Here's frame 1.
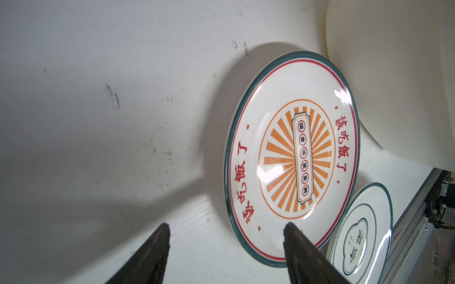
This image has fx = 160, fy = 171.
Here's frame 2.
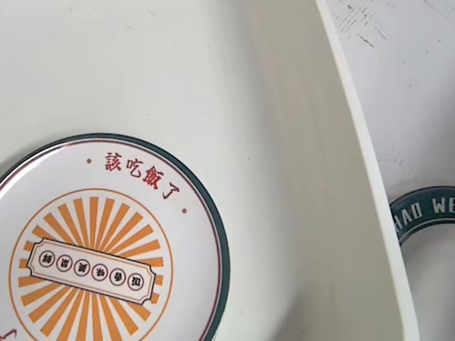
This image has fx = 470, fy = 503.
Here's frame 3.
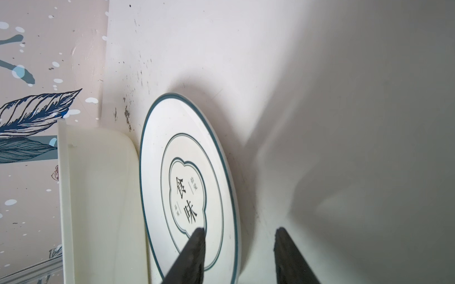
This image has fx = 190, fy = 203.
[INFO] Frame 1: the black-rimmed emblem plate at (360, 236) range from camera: 23.8 centimetres
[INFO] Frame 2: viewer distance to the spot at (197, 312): 32.2 centimetres
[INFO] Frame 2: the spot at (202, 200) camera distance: 35.1 centimetres
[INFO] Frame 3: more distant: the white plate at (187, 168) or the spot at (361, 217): the white plate at (187, 168)
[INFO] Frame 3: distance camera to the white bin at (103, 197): 24.7 centimetres
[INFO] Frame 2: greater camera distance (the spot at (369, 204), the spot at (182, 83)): the spot at (182, 83)
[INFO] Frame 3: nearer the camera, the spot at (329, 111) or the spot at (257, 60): the spot at (329, 111)
